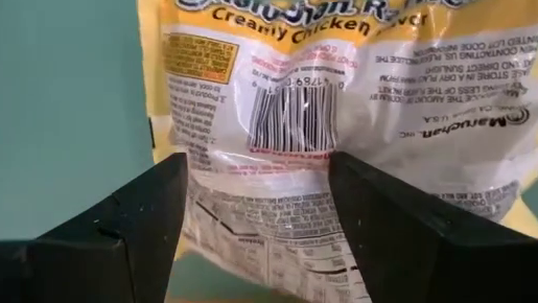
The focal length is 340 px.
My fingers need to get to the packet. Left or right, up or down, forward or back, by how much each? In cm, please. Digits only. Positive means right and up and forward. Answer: [3.8, 3.0, 0.1]
